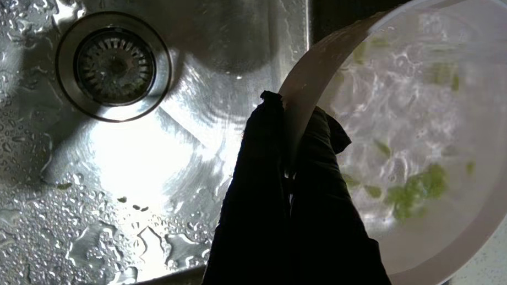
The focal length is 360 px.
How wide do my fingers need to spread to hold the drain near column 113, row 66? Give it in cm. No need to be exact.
About 12 centimeters across.
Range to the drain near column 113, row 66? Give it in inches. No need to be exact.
Roughly 15 inches from the viewpoint.
